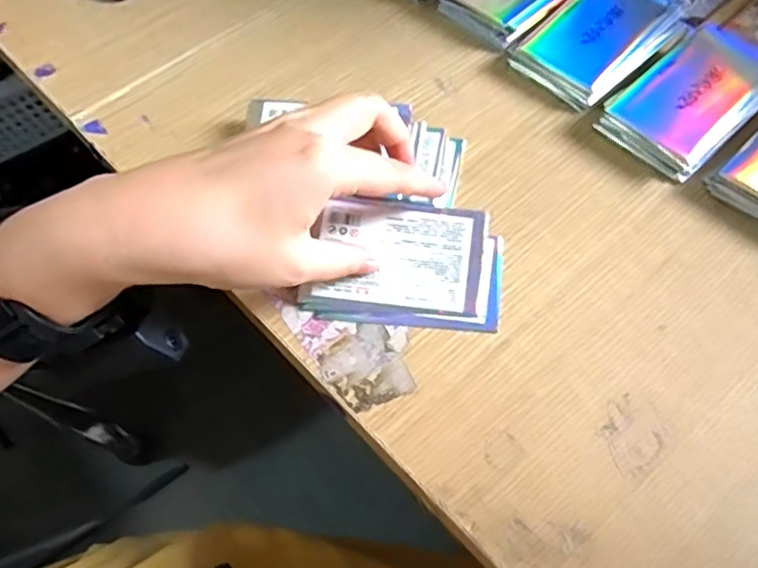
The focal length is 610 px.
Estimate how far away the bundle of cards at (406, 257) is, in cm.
32.1
